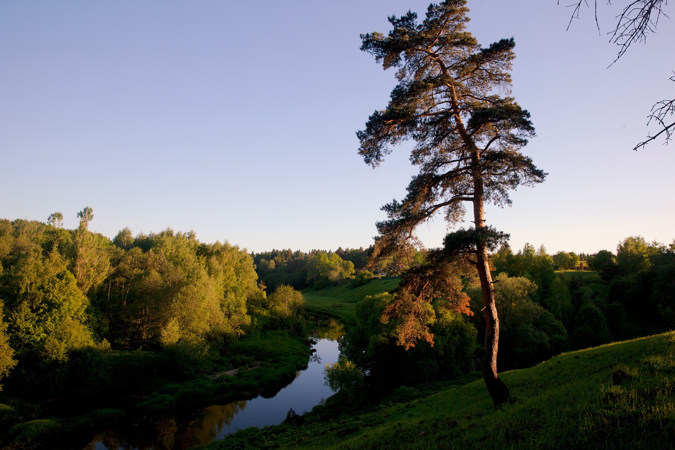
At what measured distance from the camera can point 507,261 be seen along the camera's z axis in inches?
2362

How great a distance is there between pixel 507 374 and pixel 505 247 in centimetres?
1241

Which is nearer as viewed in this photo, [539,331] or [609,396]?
[609,396]

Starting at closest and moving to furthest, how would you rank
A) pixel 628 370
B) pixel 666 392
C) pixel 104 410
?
pixel 666 392 < pixel 628 370 < pixel 104 410

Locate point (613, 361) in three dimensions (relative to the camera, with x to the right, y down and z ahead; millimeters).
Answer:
(9811, 4855, 11125)

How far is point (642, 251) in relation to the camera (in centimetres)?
6291

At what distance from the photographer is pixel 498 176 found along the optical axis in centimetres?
1224

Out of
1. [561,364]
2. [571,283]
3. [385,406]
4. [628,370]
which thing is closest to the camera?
[628,370]

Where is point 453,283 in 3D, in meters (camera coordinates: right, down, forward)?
(4.71, 2.38, 12.70)

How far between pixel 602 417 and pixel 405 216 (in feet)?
26.5

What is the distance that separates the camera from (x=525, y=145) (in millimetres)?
12211

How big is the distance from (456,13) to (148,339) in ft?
162

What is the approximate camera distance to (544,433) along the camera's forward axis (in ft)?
22.7

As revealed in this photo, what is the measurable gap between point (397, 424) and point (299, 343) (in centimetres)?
4351

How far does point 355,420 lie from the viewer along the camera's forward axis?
19953 millimetres

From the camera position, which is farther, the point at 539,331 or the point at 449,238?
the point at 539,331

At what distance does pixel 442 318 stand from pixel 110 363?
114ft

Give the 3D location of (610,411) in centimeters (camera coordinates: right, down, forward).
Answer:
(596, 408, 683)

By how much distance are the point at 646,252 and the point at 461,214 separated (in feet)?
252

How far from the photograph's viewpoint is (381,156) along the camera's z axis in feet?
44.9

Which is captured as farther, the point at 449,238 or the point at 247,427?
the point at 247,427

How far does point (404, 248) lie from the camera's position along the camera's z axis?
1314cm

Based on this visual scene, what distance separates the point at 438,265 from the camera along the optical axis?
11.7 m
